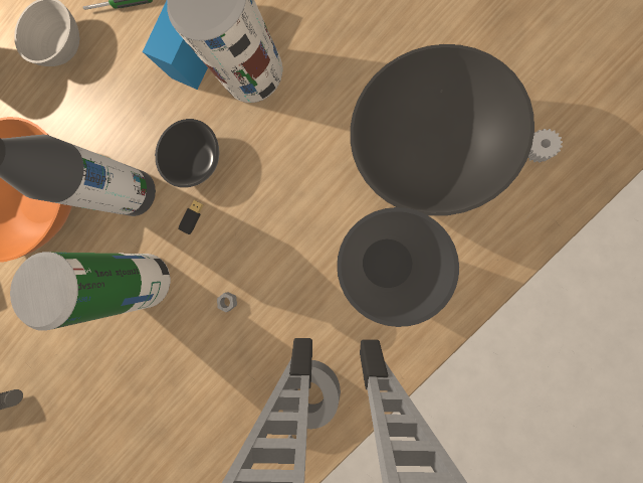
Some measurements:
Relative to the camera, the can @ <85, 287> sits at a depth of 0.248 m.
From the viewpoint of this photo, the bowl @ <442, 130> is 0.309 m away.
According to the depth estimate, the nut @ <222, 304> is 0.338 m from the camera.
